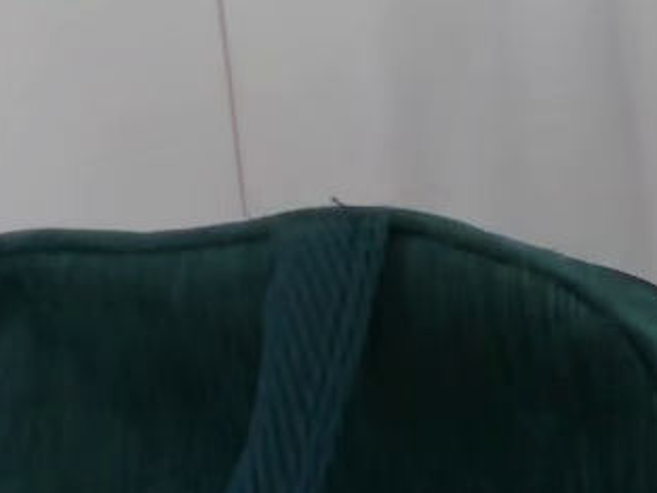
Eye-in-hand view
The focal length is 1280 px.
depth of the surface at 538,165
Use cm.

106cm

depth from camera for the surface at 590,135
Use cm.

116cm

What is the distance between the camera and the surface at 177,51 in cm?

68cm

